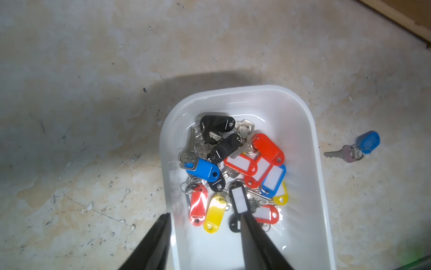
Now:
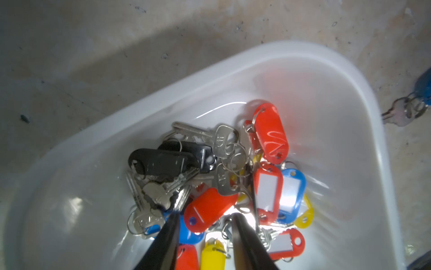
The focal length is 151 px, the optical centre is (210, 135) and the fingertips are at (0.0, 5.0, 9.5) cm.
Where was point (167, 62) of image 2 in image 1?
[220, 85]
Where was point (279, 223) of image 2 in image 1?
[264, 196]
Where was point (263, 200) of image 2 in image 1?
[258, 174]
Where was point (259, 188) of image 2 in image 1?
[258, 165]
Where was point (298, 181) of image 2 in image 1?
[281, 170]
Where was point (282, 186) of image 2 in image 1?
[271, 169]
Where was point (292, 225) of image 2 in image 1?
[272, 200]
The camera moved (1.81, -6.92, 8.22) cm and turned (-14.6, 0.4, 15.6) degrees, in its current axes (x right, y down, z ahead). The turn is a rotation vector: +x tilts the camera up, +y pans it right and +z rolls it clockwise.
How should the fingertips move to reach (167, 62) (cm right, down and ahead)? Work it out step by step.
Same point in image 1: (220, 85)
Lens distortion: small
With the camera's turn undone = (220, 85) rotated by (14.6, -0.4, -15.6) degrees = (199, 37)
Parallax in x = 199 - 167 = 32 px
Pixels from centre = 199 - 210 = -11 px
Depth = (focal length × move right - pixels from centre × move ahead) / parallax = (151 × 1.81 - (-11) × 8.22) / 32 = (273.31 - (-90.42)) / 32 = 363.73 / 32 = 11.4 cm
Right of the camera ≈ -3.3 cm
Down from the camera ≈ -5.1 cm
Offset = (right, down, depth) - fingertips = (-3.3, -5.1, 11.4) - (0.0, 5.0, 9.5) = (-3.3, -10.1, 1.9) cm
Would the fingertips close on that exact spot? no
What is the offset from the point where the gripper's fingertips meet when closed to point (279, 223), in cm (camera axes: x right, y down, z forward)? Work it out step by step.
Same point in image 1: (264, 196)
Lens distortion: small
With the camera's turn undone = (264, 196) rotated by (14.6, -0.4, -15.6) degrees = (269, 140)
Parallax in y = 140 - 223 = -83 px
Pixels from centre = 140 - 135 = 5 px
Depth = (focal length × move down - pixels from centre × move ahead) / parallax = (151 × (-6.92) - 5 × 8.22) / (-83) = (-1044.92 - 41.1) / (-83) = -1086.02 / (-83) = 13.1 cm
Right of the camera ≈ 6.0 cm
Down from the camera ≈ 7.2 cm
Offset = (right, down, depth) - fingertips = (6.0, 7.2, 13.1) - (0.0, 5.0, 9.5) = (6.0, 2.2, 3.6) cm
Would the fingertips close on that exact spot? no
